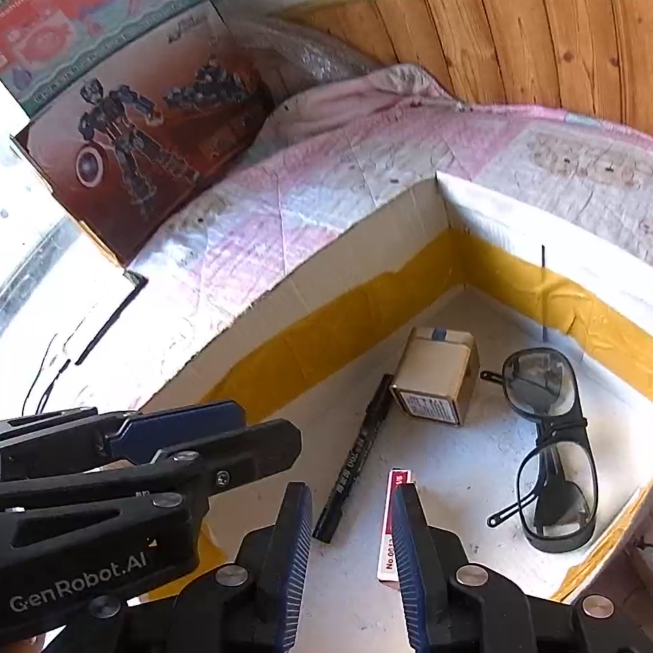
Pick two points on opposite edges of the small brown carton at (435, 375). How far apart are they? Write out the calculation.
Actual span ≈ 6.5 cm
Edge pixels: (421, 419), (451, 330)
Apparent span = √((451 − 421)² + (419 − 330)²) = 94 px
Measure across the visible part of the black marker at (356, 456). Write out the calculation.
Actual span ≈ 13.5 cm
Edge pixels: (320, 541), (392, 375)
Apparent span = √((392 − 320)² + (541 − 375)²) = 181 px
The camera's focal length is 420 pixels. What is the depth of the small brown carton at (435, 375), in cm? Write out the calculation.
Depth = focal length × actual span ÷ apparent span = 420 × 6.5 ÷ 94 = 29.0 cm
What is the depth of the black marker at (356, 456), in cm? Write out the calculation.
Depth = focal length × actual span ÷ apparent span = 420 × 13.5 ÷ 181 = 31.3 cm
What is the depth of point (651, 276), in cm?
16.5
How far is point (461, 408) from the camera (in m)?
0.278
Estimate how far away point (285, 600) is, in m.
0.075
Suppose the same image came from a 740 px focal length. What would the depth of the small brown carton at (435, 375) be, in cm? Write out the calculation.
Depth = focal length × actual span ÷ apparent span = 740 × 6.5 ÷ 94 = 51.2 cm
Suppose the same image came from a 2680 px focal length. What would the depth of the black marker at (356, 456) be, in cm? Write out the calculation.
Depth = focal length × actual span ÷ apparent span = 2680 × 13.5 ÷ 181 = 199.9 cm
